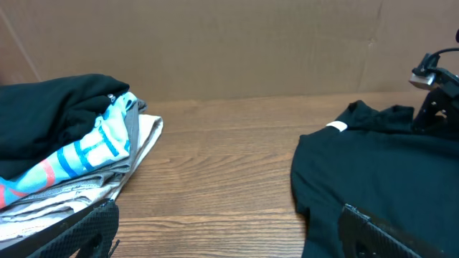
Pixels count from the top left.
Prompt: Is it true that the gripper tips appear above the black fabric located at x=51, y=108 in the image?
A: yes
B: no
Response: B

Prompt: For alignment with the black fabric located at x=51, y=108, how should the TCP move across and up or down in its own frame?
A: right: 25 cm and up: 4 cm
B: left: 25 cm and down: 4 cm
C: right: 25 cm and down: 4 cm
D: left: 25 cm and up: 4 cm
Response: B

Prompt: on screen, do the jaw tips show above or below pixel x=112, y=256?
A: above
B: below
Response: A

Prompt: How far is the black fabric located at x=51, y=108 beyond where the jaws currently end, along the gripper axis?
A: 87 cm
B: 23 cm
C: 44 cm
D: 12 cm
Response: B

